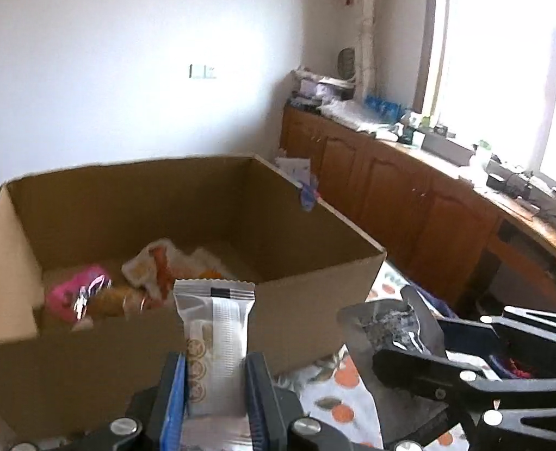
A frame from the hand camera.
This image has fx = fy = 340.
Query: Compute the depth of the open cardboard box @ 276,319 in camera coordinates. Report lengths in meters. Just the number.
Result: 0.221
Query: is the slim white snack packet @ 214,346 more distant from the lens than pixel 385,61
(yes/no)
Result: no
Query: Pixel 156,437 closer than pixel 191,400? (yes/no)
Result: yes
Query: camera to pixel 433,287 longer than camera to pixel 367,360? (yes/no)
Result: yes
Query: Please tell me the depth of pixel 71,312 as seen from the camera. Report lengths in meters. Just the number.
Result: 0.255
Query: Pixel 320,412 is how far from the camera, in meters? Just the number.
Result: 0.252
Query: What's the 3D distance pixel 156,437 to the open cardboard box @ 276,319, in meters? Just the number.
Result: 0.160
Query: Estimate how far the slim white snack packet @ 214,346 lies from pixel 385,61 in the physical scene. Report lengths in meters. Just the number.
Result: 2.188
